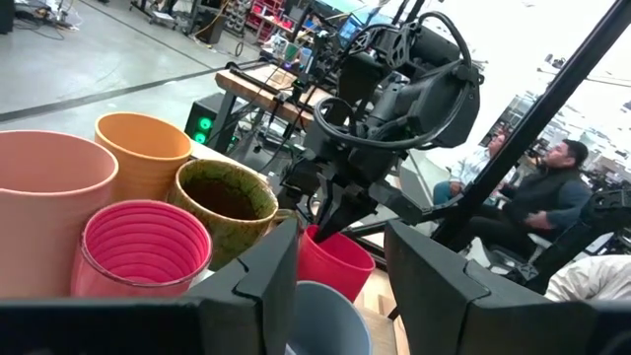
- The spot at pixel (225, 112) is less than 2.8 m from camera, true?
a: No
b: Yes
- b
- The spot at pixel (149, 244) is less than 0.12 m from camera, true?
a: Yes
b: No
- b
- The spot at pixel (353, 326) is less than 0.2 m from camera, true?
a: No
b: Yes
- a
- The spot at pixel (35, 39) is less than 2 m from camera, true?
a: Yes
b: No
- b
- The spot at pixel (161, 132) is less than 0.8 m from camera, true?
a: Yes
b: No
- a
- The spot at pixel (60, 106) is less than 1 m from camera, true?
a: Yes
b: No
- b
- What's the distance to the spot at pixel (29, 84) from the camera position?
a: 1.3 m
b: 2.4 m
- b
